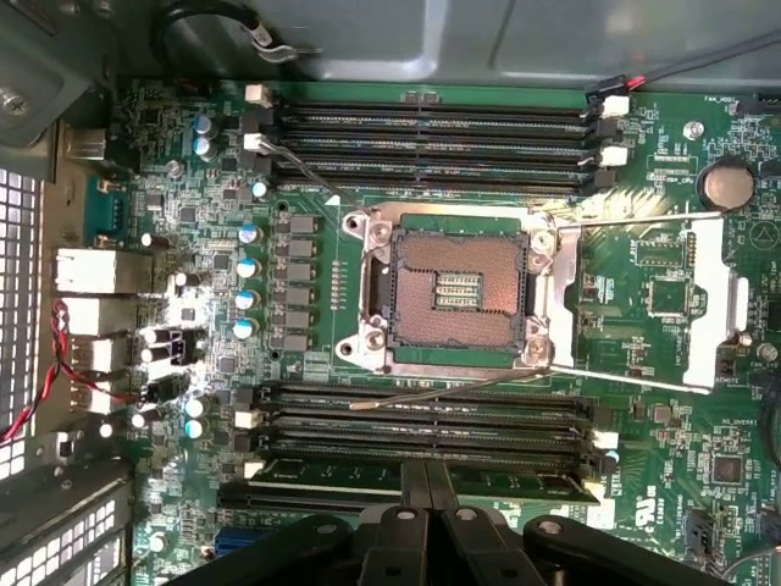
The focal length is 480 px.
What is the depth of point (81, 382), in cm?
20.3
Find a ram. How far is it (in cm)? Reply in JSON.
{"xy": [328, 471], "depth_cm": 20.0}
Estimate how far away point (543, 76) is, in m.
0.203
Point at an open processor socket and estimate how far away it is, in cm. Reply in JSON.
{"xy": [458, 285], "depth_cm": 21.3}
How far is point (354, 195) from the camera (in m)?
0.215
